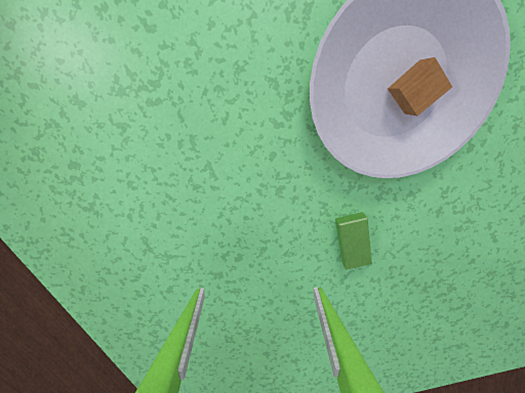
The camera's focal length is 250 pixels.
Question: Is the plate at (x=386, y=54) positioned less than 100 mm from the arm's fingertips? (Y/N)
Answer: N

Question: Is the block at (x=354, y=241) positioned less than 400 mm from the arm's fingertips? (Y/N)
Answer: Y

Question: Is the block at (x=419, y=86) positioned less than 400 mm from the arm's fingertips? (Y/N)
Answer: Y

Question: Is the surface at (x=357, y=139) positioned less than 71 mm from the arm's fingertips? (Y/N)
Answer: N

Question: Is the surface at (x=290, y=179) positioned less than 300 mm from the arm's fingertips? (Y/N)
Answer: Y

Question: Is the surface at (x=337, y=115) positioned less than 300 mm from the arm's fingertips? (Y/N)
Answer: Y

